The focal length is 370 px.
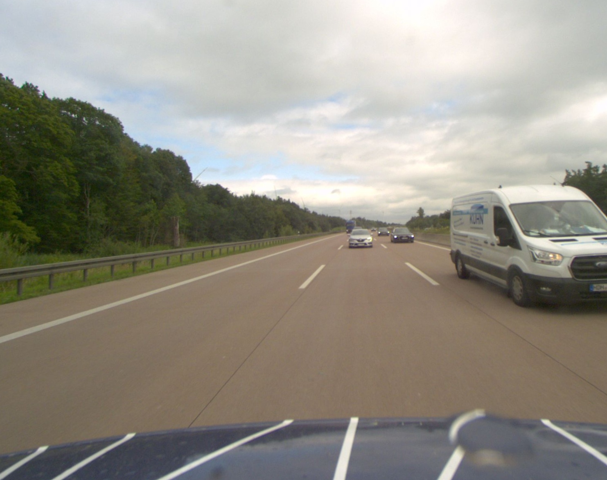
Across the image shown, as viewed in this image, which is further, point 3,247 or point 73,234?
point 73,234

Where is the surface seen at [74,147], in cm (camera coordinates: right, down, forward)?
(-3630, -1514, 6653)

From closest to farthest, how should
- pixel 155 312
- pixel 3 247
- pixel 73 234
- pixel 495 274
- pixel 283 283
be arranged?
pixel 155 312, pixel 495 274, pixel 283 283, pixel 3 247, pixel 73 234

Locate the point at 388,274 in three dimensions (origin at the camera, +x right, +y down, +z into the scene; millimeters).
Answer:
(3050, 1180, 12640)

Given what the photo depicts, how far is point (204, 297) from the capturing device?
9938 millimetres

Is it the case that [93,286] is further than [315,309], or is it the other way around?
[93,286]

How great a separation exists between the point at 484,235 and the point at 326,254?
13.4 meters

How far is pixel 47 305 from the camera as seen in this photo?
33.2ft

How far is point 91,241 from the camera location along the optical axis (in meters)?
61.9

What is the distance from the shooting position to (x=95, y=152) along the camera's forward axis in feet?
218

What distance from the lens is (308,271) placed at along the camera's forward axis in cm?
1468

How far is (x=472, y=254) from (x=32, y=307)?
36.2 feet

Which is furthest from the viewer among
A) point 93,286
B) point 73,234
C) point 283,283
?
point 73,234

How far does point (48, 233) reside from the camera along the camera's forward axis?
64.7 metres

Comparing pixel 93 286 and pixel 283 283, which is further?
pixel 93 286

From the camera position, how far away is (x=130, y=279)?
580 inches

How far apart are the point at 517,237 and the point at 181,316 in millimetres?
8581

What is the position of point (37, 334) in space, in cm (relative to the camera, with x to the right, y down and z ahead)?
(-442, 159, 713)

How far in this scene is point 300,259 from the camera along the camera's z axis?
20.5 m

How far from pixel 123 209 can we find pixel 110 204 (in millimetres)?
2325

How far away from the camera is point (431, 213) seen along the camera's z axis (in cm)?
1384

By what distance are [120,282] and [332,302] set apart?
8820 mm

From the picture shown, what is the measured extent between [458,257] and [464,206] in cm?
187
